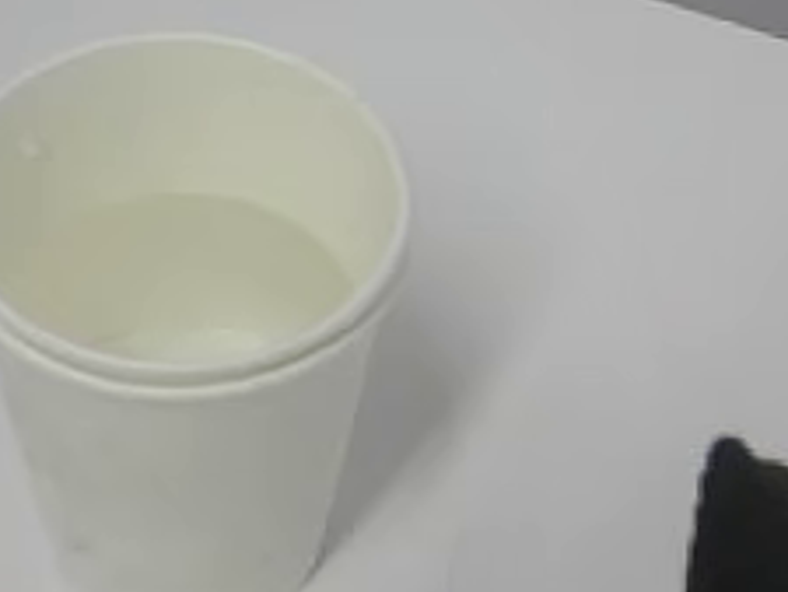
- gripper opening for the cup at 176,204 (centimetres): 6.5
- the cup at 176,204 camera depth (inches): 12.5
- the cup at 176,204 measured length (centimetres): 10.2
